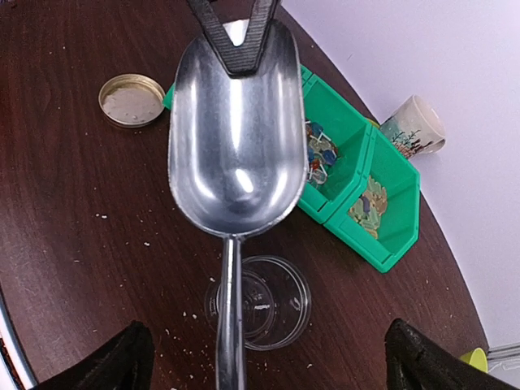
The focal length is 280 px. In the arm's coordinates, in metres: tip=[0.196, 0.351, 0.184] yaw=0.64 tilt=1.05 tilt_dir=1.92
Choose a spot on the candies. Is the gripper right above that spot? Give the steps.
Candies: at (321, 152)
Where the gripper would land: (184, 343)
Error right in the picture ≈ 0.165 m
Error up in the picture ≈ 0.265 m
Picture right, in the arm's axes = (cos(yaw), sin(yaw)) = (cos(0.64), sin(0.64)) = (0.802, 0.597)
Picture up, in the arm's axes = (-sin(yaw), cos(yaw)) = (-0.597, 0.802)
Move = error right * picture right + error up * picture up = 0.165 * (0.802, 0.597) + 0.265 * (-0.597, 0.802) = (-0.026, 0.311) m
Target = tip + move = (0.196, 0.351) + (-0.026, 0.311) = (0.170, 0.662) m
Distance to move = sqrt((-0.026)^2 + 0.311^2) = 0.312 m
Lined up (within 0.02 m)? 0.312 >= 0.02, so no
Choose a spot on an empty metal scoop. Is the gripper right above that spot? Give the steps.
Empty metal scoop: at (232, 146)
Where the gripper would land: (184, 343)
Error right in the picture ≈ -0.019 m (measured parallel to the ground, though from here the point appears right of the landing spot)
Error up in the picture ≈ 0.085 m
Picture right, in the arm's axes = (cos(yaw), sin(yaw)) = (cos(0.64), sin(0.64)) = (0.802, 0.597)
Picture up, in the arm's axes = (-sin(yaw), cos(yaw)) = (-0.597, 0.802)
Move = error right * picture right + error up * picture up = -0.019 * (0.802, 0.597) + 0.085 * (-0.597, 0.802) = (-0.066, 0.057) m
Target = tip + move = (0.196, 0.351) + (-0.066, 0.057) = (0.130, 0.408) m
Distance to move = sqrt((-0.066)^2 + 0.057^2) = 0.087 m
Lined up (within 0.02 m)? 0.087 >= 0.02, so no
